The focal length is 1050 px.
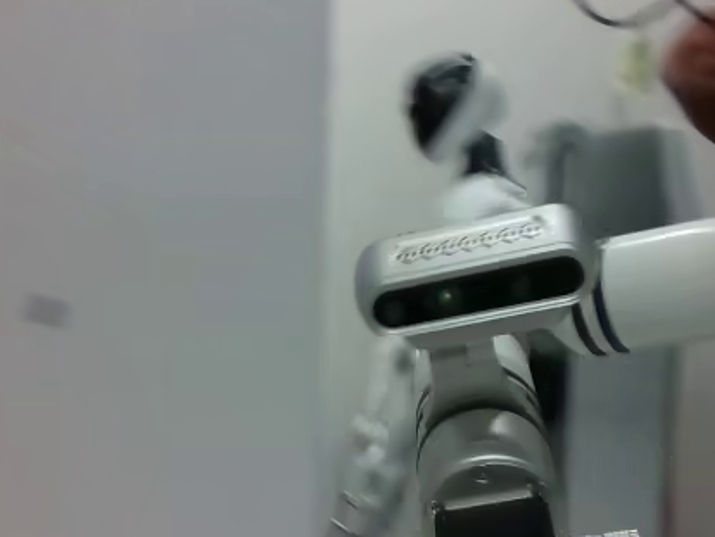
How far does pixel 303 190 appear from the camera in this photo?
0.763 meters

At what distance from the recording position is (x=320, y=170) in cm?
76.3

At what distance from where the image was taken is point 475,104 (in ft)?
6.437

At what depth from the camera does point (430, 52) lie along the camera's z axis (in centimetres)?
245.7

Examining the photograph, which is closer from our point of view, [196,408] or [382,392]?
[196,408]

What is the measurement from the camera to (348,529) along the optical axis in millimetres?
1960

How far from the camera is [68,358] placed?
2.455 feet

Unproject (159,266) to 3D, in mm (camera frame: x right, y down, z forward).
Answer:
(-143, -1, 753)

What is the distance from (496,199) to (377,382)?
19.67 inches

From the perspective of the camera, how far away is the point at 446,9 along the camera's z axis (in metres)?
2.452

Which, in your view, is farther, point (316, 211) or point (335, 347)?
point (335, 347)

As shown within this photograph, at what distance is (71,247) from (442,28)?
1.833m

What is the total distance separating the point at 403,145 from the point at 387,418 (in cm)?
79.1

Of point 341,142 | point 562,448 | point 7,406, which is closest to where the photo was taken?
point 7,406

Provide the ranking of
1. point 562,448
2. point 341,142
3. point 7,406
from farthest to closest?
point 341,142, point 562,448, point 7,406

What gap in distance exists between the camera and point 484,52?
2475mm

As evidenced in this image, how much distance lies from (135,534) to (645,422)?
1.419m

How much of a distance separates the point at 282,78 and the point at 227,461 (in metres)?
0.281

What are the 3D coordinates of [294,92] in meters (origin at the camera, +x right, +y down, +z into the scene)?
(-0.045, -0.126, 0.760)

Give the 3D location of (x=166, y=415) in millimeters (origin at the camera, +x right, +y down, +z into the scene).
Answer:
(-139, 107, 756)

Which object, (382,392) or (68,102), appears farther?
(382,392)

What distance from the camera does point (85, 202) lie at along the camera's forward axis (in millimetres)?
747

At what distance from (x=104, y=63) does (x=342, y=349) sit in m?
1.799
